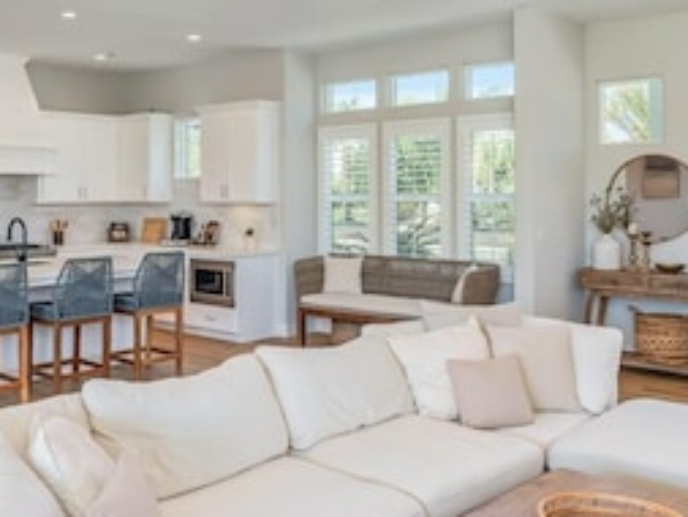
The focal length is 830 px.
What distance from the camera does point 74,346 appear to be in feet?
20.2

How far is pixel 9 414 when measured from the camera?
2462 millimetres

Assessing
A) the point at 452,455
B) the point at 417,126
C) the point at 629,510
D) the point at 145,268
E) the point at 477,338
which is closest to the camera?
the point at 629,510

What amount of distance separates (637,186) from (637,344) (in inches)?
50.6

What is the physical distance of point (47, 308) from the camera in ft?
18.3

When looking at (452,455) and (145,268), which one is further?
(145,268)

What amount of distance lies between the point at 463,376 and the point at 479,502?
0.72 meters

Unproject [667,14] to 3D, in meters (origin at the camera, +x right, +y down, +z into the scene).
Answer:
(2.50, -1.91, 6.82)

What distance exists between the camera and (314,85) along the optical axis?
8.68 meters

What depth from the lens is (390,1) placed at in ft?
20.6

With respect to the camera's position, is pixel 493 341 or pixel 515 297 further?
pixel 515 297

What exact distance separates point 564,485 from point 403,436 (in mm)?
664

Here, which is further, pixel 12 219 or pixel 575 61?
pixel 12 219

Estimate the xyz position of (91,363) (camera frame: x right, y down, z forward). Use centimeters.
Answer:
(-194, 80, 609)

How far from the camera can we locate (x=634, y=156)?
7051 mm

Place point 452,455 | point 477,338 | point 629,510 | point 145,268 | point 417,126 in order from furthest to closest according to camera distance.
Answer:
point 417,126 → point 145,268 → point 477,338 → point 452,455 → point 629,510

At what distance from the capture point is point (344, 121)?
8511 millimetres

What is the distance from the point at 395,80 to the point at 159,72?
311 cm

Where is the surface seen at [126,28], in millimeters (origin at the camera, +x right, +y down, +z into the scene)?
(-1909, -1993, 7012)

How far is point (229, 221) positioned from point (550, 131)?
3708 millimetres

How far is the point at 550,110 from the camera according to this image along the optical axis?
6756mm

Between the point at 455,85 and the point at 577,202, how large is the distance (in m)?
1.55

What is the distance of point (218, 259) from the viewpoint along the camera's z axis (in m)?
8.22
